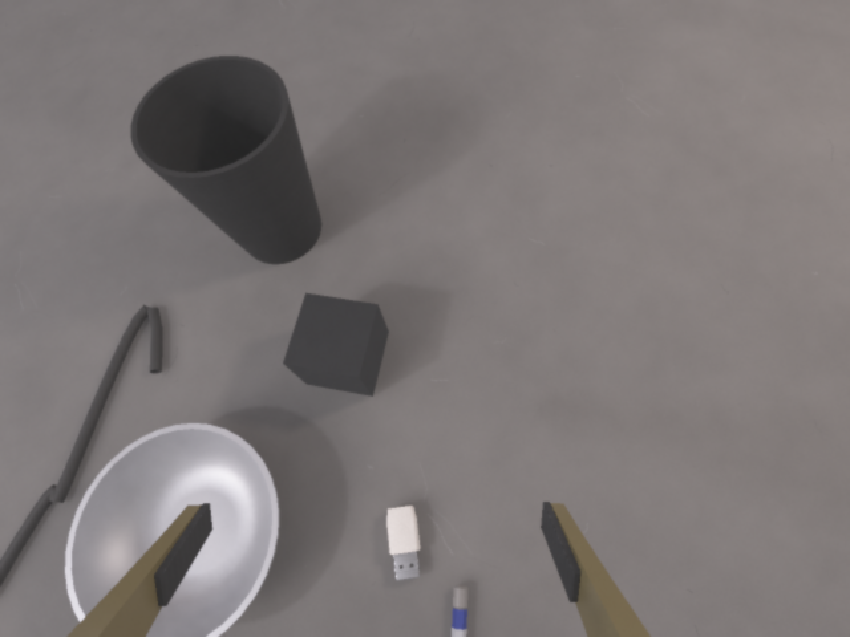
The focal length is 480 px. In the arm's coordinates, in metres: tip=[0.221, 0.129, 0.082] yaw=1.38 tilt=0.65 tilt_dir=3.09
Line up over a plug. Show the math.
Plug: pixel (404, 542)
Going straight down, the gripper lands at: (412, 517)
Gap right in the image ~ -0.004 m
Gap up in the image ~ -0.012 m
Image right, in the arm's axes = (cos(yaw), sin(yaw)) = (cos(1.38), sin(1.38)) = (0.190, 0.982)
Image up, in the arm's axes = (-sin(yaw), cos(yaw)) = (-0.982, 0.190)
Move = gap right * image right + gap up * image up = -0.004 * (0.190, 0.982) + (-0.012) * (-0.982, 0.190) = (0.011, -0.006) m
Target = tip + move = (0.221, 0.129) + (0.011, -0.006) = (0.232, 0.123) m
Length of the move = sqrt(0.011**2 + (-0.006)**2) = 0.013 m
Lined up before the move (within 0.02 m)? 0.013 < 0.02, so yes
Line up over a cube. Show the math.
Cube: pixel (338, 344)
Going straight down, the gripper lands at: (412, 517)
Gap right in the image ~ -0.037 m
Gap up in the image ~ 0.085 m
Image right, in the arm's axes = (cos(yaw), sin(yaw)) = (cos(1.38), sin(1.38)) = (0.190, 0.982)
Image up, in the arm's axes = (-sin(yaw), cos(yaw)) = (-0.982, 0.190)
Move = gap right * image right + gap up * image up = -0.037 * (0.190, 0.982) + 0.085 * (-0.982, 0.190) = (-0.090, -0.020) m
Target = tip + move = (0.221, 0.129) + (-0.090, -0.020) = (0.131, 0.109) m
Length of the move = sqrt((-0.090)**2 + (-0.020)**2) = 0.092 m
Lined up before the move (within 0.02 m)? 0.092 >= 0.02, so no
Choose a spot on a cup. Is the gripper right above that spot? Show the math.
Cup: pixel (221, 132)
Going straight down, the gripper lands at: (412, 517)
Gap right in the image ~ -0.111 m
Gap up in the image ~ 0.215 m
Image right, in the arm's axes = (cos(yaw), sin(yaw)) = (cos(1.38), sin(1.38)) = (0.190, 0.982)
Image up, in the arm's axes = (-sin(yaw), cos(yaw)) = (-0.982, 0.190)
Move = gap right * image right + gap up * image up = -0.111 * (0.190, 0.982) + 0.215 * (-0.982, 0.190) = (-0.232, -0.068) m
Target = tip + move = (0.221, 0.129) + (-0.232, -0.068) = (-0.011, 0.061) m
Length of the move = sqrt((-0.232)**2 + (-0.068)**2) = 0.242 m
Lined up (within 0.02 m)? 0.242 >= 0.02, so no
